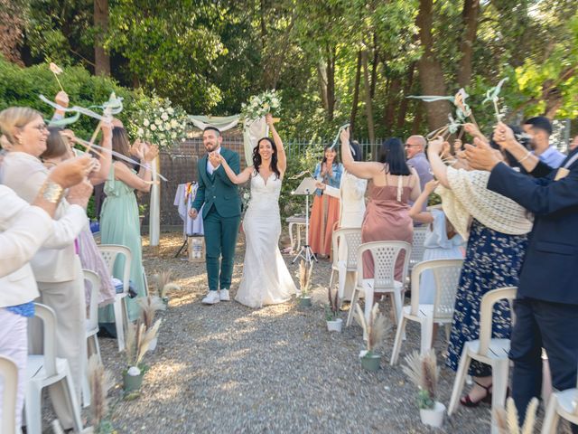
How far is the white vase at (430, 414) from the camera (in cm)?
304.7
